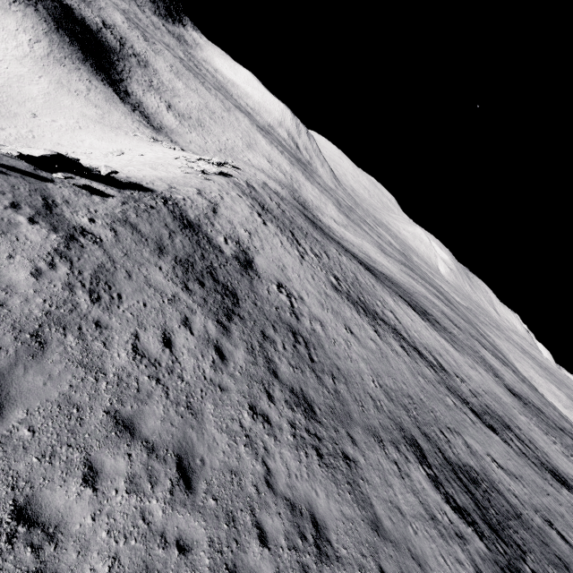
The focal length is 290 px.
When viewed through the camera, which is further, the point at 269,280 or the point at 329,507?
the point at 269,280

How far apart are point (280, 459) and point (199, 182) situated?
77.0 ft

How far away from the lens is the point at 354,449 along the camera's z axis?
1123 centimetres

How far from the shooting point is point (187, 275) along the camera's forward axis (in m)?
12.8

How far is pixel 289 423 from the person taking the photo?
10.2 metres

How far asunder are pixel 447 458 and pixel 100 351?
56.6 ft

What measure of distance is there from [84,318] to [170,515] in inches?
217

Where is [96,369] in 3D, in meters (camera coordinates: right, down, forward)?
(-4.84, 2.11, 7.29)

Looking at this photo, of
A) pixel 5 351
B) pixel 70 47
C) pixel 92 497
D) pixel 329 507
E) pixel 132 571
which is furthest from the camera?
pixel 70 47

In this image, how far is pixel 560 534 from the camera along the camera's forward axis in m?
16.4

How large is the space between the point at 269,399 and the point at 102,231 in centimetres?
928

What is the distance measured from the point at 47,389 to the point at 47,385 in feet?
0.29

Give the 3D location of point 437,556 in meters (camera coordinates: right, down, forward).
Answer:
(5.10, 9.12, 9.68)

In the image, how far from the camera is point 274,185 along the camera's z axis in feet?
259

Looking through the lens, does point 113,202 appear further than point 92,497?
Yes

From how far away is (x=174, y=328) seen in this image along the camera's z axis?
9.98 meters

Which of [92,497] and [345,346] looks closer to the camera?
[92,497]

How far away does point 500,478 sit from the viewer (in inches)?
684

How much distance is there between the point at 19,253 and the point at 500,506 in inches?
921

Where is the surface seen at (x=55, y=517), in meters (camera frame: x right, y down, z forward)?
(-4.01, 4.01, 4.98)

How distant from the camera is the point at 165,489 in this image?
627 centimetres

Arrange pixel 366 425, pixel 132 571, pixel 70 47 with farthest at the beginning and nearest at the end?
pixel 70 47, pixel 366 425, pixel 132 571

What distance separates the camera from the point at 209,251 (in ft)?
51.5
